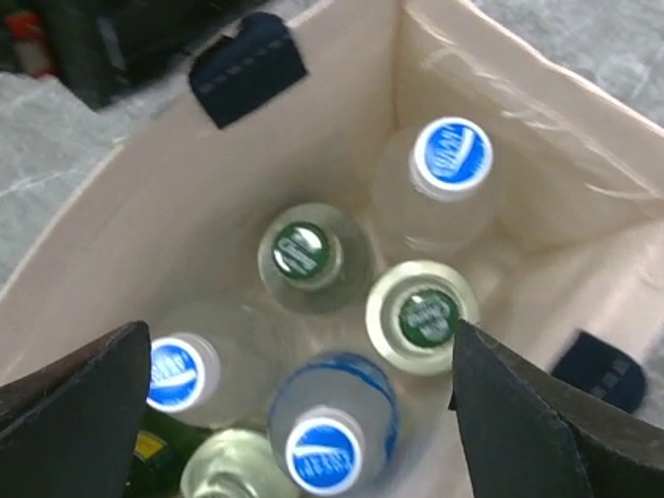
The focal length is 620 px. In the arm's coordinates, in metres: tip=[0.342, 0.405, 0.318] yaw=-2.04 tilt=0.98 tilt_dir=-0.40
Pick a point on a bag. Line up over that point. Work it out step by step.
Bag: at (544, 153)
Where the gripper would land: (360, 327)
Error right in the image ≈ 0.079 m
Error up in the image ≈ 0.065 m
Image right, in the arm's axes = (cos(yaw), sin(yaw)) = (cos(-2.04), sin(-2.04)) = (-0.452, -0.892)
Image up, in the arm's axes = (-sin(yaw), cos(yaw)) = (0.892, -0.452)
Move = error right · image right + error up · image up = 0.079 · (-0.452, -0.892) + 0.065 · (0.892, -0.452) = (0.022, -0.100) m
Target = tip + move = (0.342, 0.405) + (0.022, -0.100) = (0.364, 0.305) m
Distance to move = √(0.022² + (-0.100)²) = 0.102 m
Lined up before moving (within 0.02 m)? 0.102 ≥ 0.02, so no
